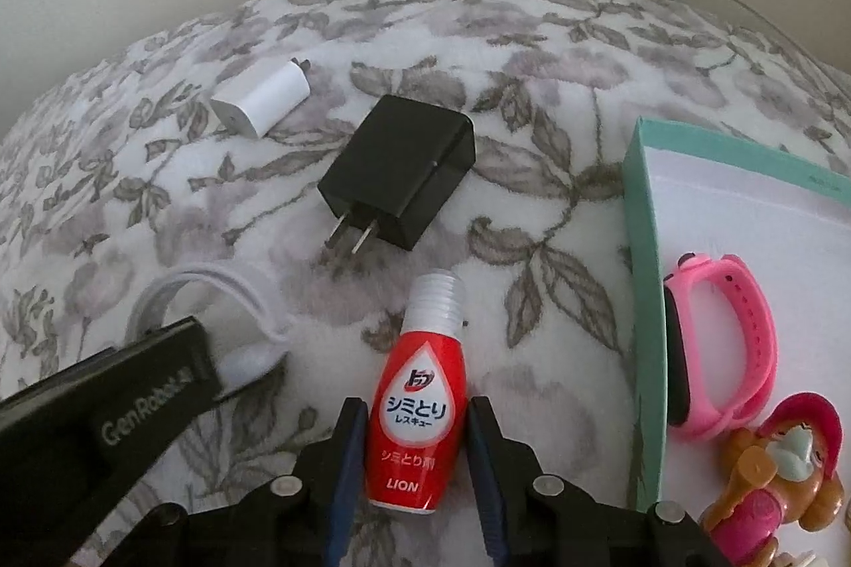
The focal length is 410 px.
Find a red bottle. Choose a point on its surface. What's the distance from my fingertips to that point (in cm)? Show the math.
Where the fingertips would meet: at (415, 414), depth: about 12.9 cm
Red bottle: at (415, 429), depth: about 10.4 cm
Ahead = object depth - fingertip depth = 10.4 - 12.9 = -2.5 cm
Right of the fingertips: about 0.0 cm
Down from the fingertips: about -0.3 cm
Straight-line distance = sqrt(ahead^2 + right^2 + down^2) = sqrt((-2.5)^2 + 0.0^2 + (-0.3)^2) = 2.5 cm
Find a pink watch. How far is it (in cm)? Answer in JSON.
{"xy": [723, 336], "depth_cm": 11.5}
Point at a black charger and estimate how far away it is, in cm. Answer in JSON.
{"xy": [402, 180], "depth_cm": 13.5}
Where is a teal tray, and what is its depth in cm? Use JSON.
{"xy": [644, 300], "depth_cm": 11.6}
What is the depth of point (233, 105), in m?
0.177
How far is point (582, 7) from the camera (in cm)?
21.6
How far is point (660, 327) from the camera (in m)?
0.097
